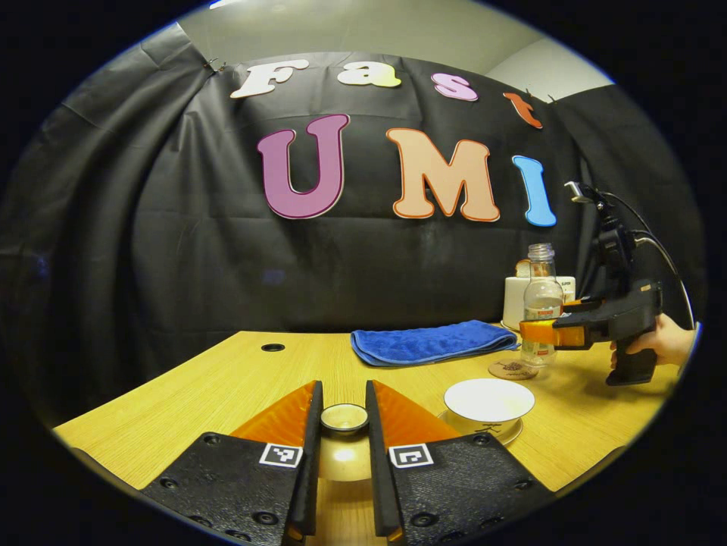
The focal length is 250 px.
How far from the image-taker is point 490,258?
0.648 meters

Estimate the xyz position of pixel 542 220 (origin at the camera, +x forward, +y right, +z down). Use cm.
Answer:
(64.3, 61.3, -20.5)

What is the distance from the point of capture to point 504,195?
2.100 ft

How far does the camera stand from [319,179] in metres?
0.594

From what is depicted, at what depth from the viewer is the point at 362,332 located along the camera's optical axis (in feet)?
1.748

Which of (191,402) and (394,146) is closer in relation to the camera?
(191,402)

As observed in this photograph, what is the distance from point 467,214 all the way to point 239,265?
65.6 cm

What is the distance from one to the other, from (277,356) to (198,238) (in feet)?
1.445

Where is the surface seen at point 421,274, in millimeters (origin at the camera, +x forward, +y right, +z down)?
(642, 157, 5)

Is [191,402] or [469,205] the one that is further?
[469,205]

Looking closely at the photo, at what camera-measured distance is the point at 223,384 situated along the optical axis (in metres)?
0.280

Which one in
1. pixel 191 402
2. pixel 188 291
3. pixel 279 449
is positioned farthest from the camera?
pixel 188 291

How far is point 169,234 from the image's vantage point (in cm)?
51.9

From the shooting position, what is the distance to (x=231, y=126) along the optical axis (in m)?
0.574

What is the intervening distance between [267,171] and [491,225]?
0.672 m

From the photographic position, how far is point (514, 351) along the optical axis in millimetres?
410

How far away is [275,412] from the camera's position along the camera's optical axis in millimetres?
100

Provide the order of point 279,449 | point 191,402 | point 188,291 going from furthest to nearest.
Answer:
point 188,291 > point 191,402 > point 279,449

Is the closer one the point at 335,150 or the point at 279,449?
the point at 279,449

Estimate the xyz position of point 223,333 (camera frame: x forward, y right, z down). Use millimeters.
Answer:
(591, -400, 196)

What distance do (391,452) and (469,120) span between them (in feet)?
3.179

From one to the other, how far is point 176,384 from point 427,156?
2.699 feet

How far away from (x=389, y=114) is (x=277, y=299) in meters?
0.731
